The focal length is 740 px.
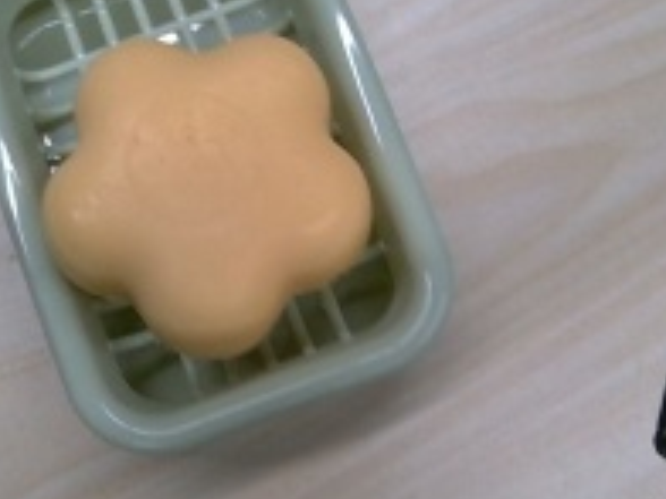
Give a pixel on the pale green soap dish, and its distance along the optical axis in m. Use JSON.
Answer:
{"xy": [409, 242], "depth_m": 0.158}

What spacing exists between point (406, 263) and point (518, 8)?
87mm

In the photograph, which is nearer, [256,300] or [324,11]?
[256,300]

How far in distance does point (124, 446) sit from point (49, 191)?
54mm

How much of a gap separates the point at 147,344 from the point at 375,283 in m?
0.05

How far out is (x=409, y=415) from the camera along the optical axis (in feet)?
0.59

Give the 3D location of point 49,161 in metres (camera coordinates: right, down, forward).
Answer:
(-0.070, -0.022, 0.178)

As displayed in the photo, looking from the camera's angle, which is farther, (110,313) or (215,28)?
(215,28)

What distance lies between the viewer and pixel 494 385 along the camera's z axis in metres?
0.18

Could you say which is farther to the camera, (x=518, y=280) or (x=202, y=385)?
(x=518, y=280)

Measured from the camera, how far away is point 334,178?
149 millimetres

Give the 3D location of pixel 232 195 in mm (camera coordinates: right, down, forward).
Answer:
(-20, -10, 144)

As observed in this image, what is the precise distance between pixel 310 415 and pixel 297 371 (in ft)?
0.11

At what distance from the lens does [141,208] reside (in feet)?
0.46

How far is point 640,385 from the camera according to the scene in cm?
18.7

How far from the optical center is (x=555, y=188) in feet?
0.64

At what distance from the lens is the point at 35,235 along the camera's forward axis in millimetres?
153

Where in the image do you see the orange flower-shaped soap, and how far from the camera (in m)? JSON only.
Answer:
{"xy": [208, 198], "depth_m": 0.143}

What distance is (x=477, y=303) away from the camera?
0.617 ft
